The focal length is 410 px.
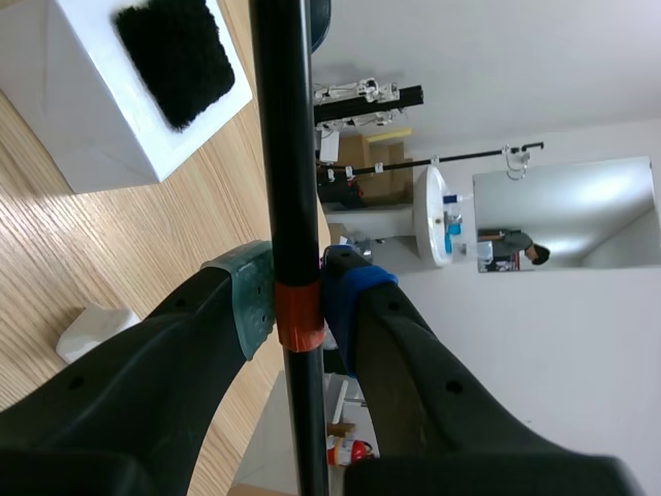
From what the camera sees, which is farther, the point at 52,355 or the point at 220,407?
the point at 220,407

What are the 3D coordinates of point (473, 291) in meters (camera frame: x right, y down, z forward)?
(0.801, 0.271, 2.367)

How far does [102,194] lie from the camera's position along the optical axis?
30.9 cm

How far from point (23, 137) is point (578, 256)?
8.147ft

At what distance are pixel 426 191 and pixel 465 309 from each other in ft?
2.50

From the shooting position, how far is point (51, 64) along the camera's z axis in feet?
0.73

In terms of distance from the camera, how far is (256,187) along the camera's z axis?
0.52m

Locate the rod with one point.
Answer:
[284, 155]

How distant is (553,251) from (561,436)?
0.98m

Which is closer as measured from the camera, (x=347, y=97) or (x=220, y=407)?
(x=220, y=407)

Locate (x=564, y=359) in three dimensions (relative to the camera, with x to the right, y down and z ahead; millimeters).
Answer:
(1222, 609, 2148)

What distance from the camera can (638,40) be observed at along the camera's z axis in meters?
1.62

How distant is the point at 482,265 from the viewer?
237.6 cm

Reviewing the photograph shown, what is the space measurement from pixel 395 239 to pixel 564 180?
3.390ft

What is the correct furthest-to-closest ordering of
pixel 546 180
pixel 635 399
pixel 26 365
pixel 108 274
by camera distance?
1. pixel 546 180
2. pixel 635 399
3. pixel 108 274
4. pixel 26 365

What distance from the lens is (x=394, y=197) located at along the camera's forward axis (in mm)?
2501

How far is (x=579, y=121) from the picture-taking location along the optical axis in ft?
7.28

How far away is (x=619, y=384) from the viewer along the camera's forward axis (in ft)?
6.71
